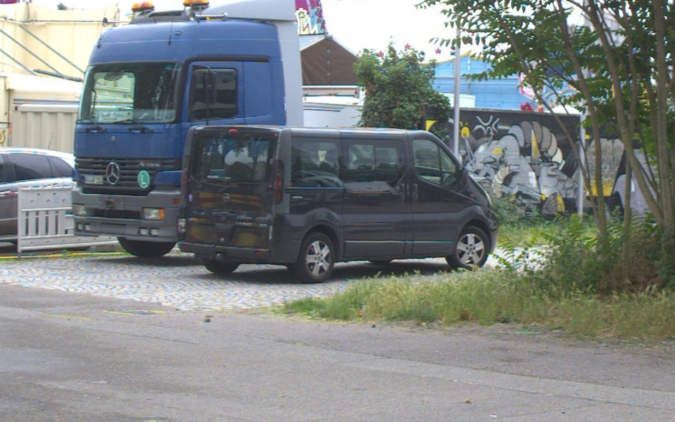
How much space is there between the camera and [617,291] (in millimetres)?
17695

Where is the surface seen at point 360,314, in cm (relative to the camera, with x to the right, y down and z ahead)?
(22, 98, 1780)

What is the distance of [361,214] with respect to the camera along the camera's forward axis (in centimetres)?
2347

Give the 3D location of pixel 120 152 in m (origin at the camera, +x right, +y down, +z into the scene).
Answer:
(-3.03, -0.81, 26.11)

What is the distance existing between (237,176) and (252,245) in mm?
957

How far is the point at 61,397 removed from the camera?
12.4 m

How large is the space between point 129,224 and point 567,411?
48.8 feet

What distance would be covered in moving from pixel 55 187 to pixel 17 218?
3.15 feet

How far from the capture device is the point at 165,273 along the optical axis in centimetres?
2407

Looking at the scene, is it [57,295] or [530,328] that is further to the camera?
[57,295]

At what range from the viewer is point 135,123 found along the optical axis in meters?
26.1

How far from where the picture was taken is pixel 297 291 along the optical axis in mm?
21839

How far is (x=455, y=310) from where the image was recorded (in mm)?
17269

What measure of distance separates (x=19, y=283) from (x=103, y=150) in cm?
505

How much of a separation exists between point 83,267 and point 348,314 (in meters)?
8.02

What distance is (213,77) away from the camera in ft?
83.5

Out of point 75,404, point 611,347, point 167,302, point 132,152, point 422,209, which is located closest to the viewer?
point 75,404

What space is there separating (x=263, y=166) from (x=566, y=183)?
13.8 meters

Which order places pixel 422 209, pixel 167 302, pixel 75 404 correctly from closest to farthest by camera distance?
pixel 75 404 < pixel 167 302 < pixel 422 209

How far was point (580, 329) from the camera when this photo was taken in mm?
16251

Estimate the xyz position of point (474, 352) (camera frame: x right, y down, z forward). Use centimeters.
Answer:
(110, 113, 1508)

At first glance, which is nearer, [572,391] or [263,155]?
[572,391]

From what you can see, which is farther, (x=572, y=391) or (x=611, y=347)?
(x=611, y=347)
